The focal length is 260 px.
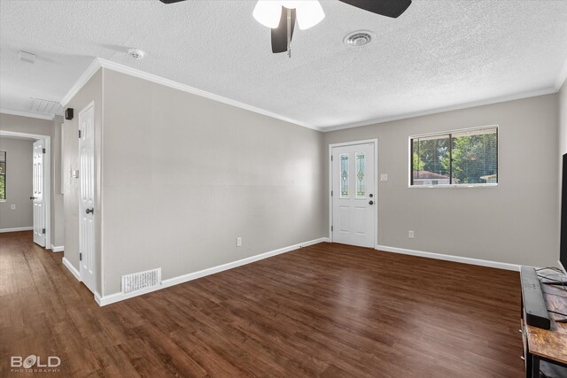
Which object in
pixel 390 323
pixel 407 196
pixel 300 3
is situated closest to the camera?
pixel 300 3

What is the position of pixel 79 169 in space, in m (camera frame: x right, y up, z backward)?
(-2.60, 0.25, -3.31)

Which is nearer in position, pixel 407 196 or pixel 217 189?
pixel 217 189

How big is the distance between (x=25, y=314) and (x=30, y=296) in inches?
21.2

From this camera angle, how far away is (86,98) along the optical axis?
3.13 m

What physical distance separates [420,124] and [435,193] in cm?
125

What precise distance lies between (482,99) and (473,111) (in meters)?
0.24

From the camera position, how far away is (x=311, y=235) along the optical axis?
18.4 ft

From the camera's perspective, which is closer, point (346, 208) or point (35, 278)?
point (35, 278)

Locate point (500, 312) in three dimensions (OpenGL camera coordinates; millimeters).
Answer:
(2135, -1209, -2551)

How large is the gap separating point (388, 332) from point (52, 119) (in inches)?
254

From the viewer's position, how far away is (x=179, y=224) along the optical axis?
3342mm

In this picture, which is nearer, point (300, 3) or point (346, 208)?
point (300, 3)

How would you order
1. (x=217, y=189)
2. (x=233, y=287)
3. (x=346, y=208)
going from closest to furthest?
(x=233, y=287), (x=217, y=189), (x=346, y=208)

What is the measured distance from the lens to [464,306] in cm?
267

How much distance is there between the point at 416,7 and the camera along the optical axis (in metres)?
1.88

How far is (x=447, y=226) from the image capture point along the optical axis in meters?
4.31

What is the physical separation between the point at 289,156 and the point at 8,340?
4205 millimetres

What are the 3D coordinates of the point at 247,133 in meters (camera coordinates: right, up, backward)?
(-0.59, 0.91, -4.24)

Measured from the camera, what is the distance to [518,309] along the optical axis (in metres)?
2.61

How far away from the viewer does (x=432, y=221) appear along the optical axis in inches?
175

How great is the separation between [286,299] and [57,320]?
218 centimetres

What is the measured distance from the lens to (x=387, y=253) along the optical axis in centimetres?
480
